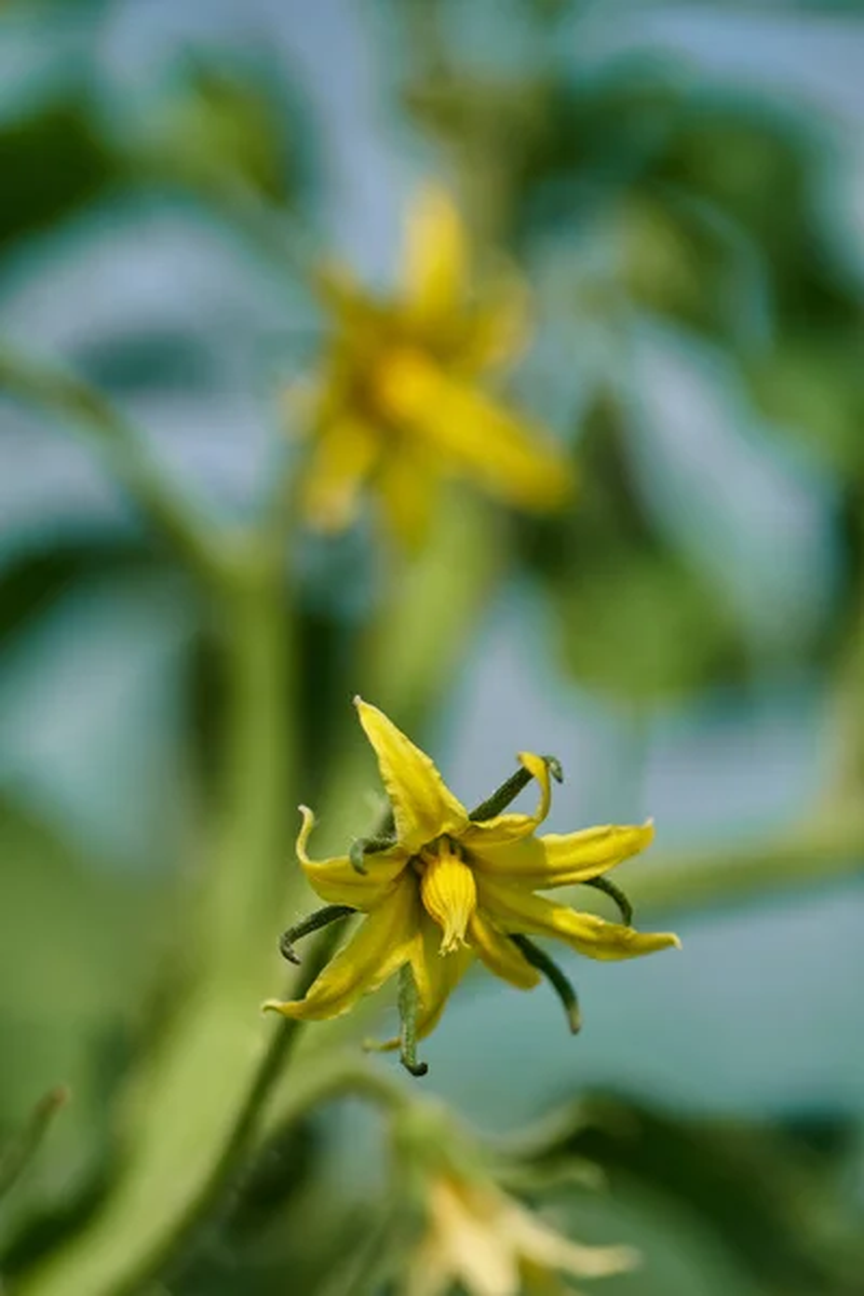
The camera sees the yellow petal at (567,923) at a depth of 7 in.
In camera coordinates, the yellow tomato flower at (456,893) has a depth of 7 in.
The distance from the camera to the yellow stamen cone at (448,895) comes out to 7 in.
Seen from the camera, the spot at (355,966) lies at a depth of 7 in.
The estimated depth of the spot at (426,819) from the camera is 7 in.
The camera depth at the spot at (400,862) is 7 in.
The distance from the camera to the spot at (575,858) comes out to 7 in.
